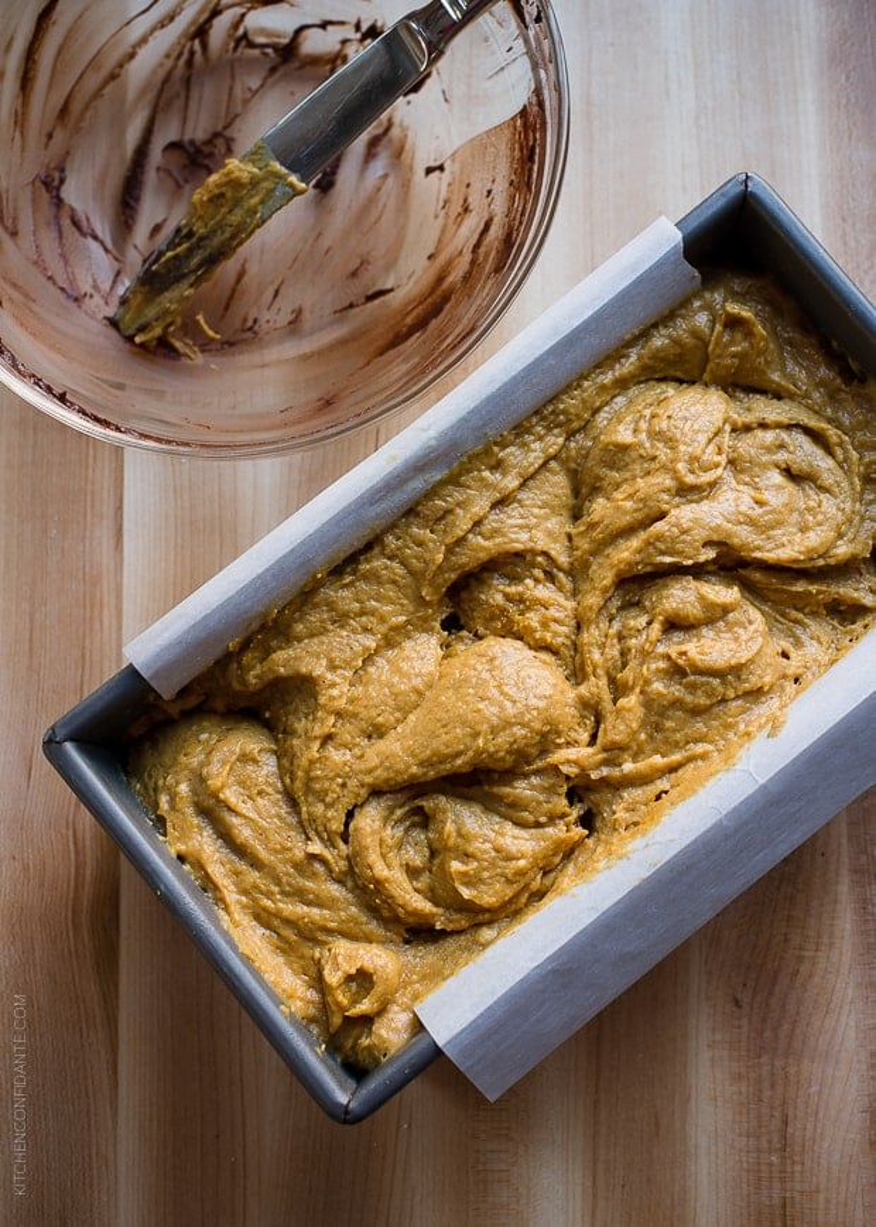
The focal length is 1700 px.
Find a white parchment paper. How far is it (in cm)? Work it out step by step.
Position in the image: (421, 455)
Edges: (141, 672), (680, 248)
Span in the image = sqrt((680 - 141)^2 + (672 - 248)^2) = 686 px
Actual span ≈ 18.2 cm
Depth = focal length * actual span / span in the image = 1700 * 18.2 / 686 = 45.1 cm
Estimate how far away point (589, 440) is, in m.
0.469
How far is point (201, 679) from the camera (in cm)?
46.2
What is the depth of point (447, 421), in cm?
45.2
